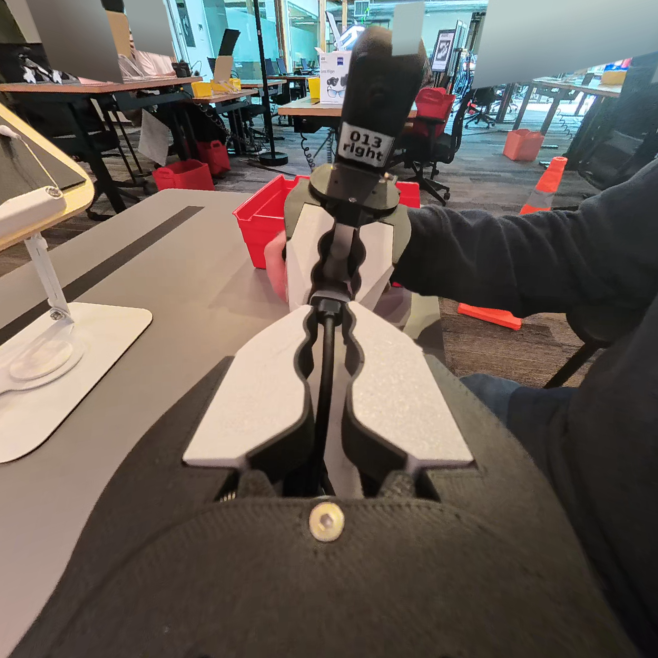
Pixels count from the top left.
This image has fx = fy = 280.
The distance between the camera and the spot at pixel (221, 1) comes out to four hundred ninety-five centimetres.
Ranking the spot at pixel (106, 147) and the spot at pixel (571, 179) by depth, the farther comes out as the spot at pixel (571, 179).
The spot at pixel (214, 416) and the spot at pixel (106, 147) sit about three hundred two centimetres from each other.
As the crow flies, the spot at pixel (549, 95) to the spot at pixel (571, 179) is two hundred three centimetres.
